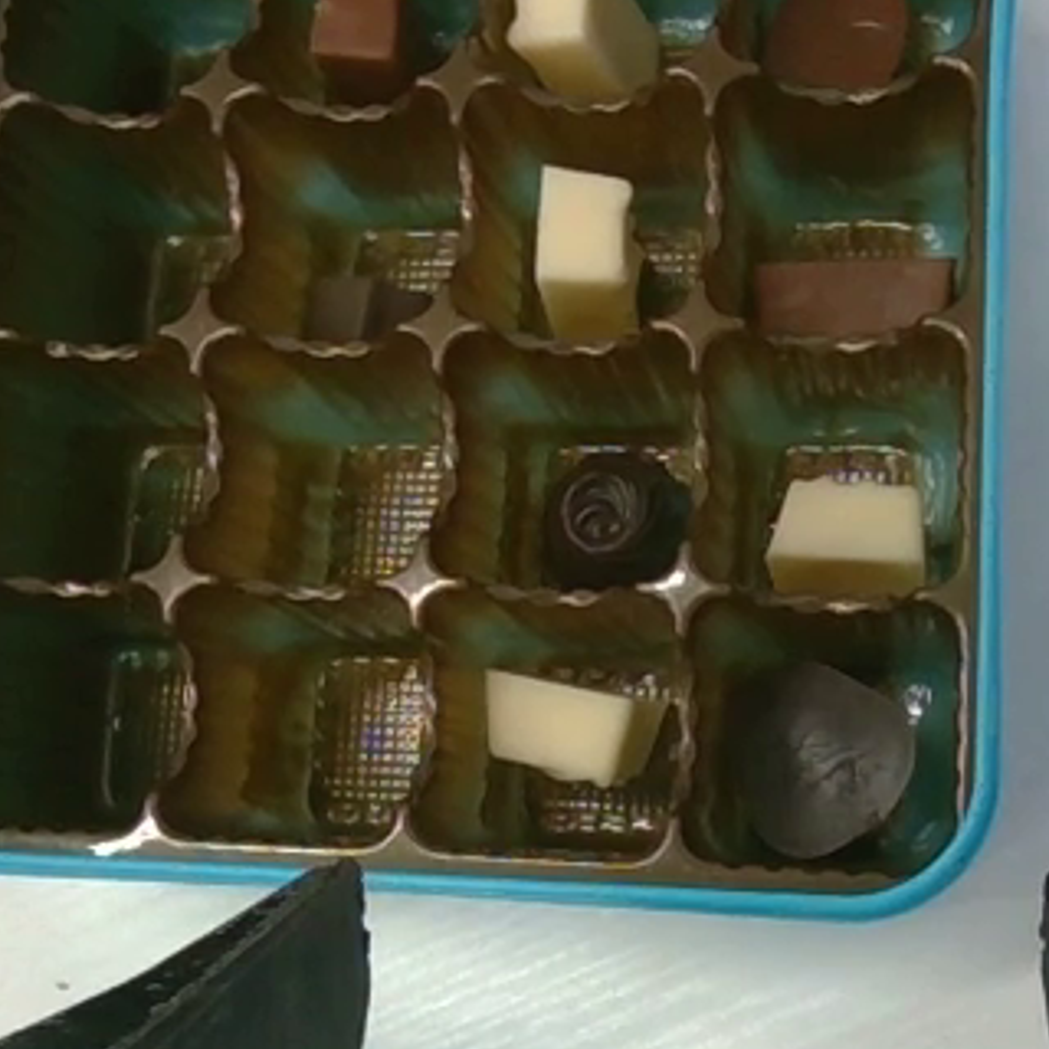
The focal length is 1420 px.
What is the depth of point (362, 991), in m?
0.144
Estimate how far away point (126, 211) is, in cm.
26.3
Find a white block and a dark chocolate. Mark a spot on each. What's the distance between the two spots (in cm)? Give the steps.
White block: pixel (581, 34), depth ≈ 24.4 cm
Dark chocolate: pixel (821, 732), depth ≈ 24.0 cm
Gap in the image plane ≈ 12.7 cm
Depth gap = 24.4 - 24.0 = 0.4 cm
Straight-line distance = sqrt(gap in the image plane^2 + depth gap^2) = sqrt(12.7^2 + 0.4^2) = 12.7 cm
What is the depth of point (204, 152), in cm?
25.5
